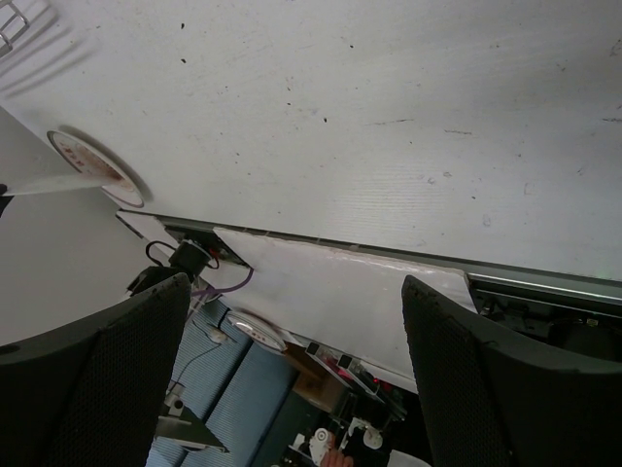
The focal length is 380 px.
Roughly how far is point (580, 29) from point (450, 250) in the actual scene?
around 8.2 in
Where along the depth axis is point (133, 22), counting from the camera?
around 11.8 in
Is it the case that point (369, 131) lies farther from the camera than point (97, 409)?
yes
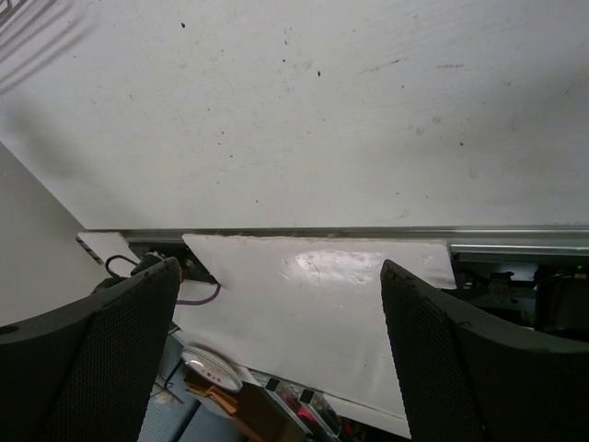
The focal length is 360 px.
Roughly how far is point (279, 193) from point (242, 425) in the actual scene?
around 162.9 in
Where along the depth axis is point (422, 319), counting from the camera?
around 4.0 in
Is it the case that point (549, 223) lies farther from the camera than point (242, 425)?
no
